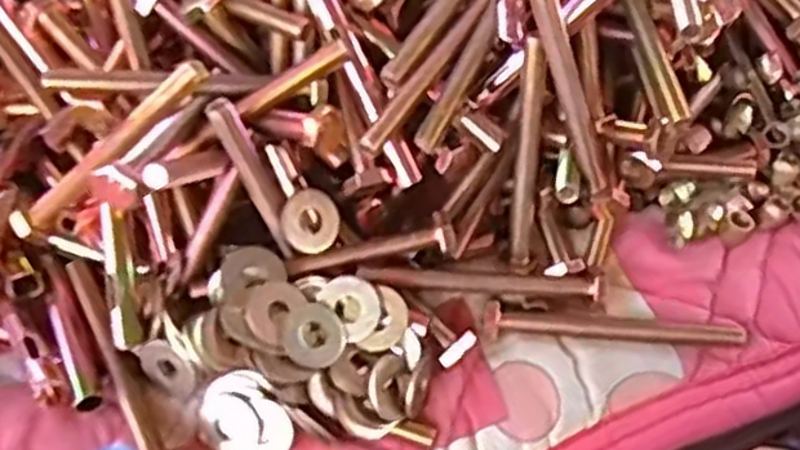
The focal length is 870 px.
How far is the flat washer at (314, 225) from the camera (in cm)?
34.6
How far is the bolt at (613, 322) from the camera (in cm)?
35.4
